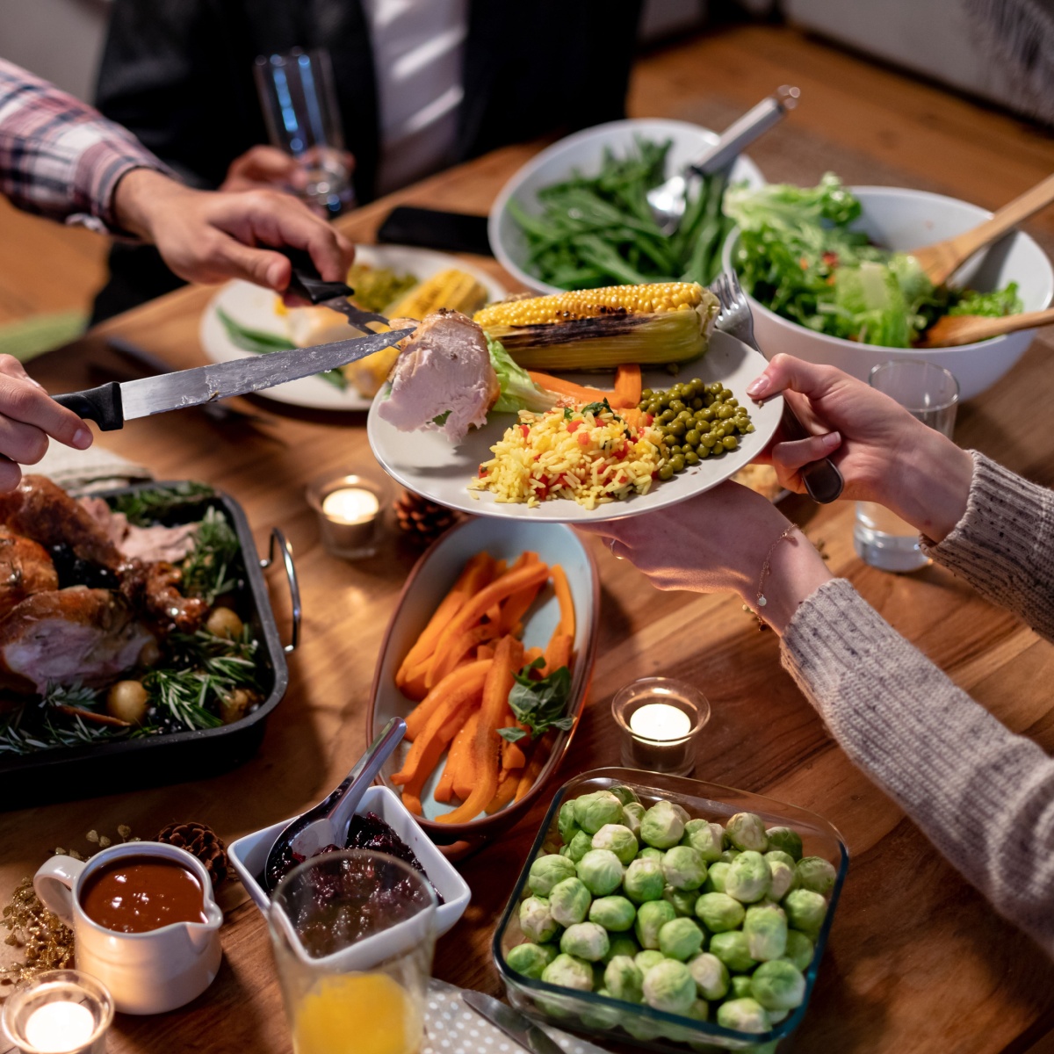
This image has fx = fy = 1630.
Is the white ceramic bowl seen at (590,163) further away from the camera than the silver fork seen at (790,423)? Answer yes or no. yes
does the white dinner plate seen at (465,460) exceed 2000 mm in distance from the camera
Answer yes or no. no
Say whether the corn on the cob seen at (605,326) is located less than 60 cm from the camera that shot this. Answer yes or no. no
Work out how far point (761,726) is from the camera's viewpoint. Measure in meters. 1.074 m
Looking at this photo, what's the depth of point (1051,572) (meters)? 1.021 m
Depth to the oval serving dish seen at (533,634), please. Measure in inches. 45.1 in
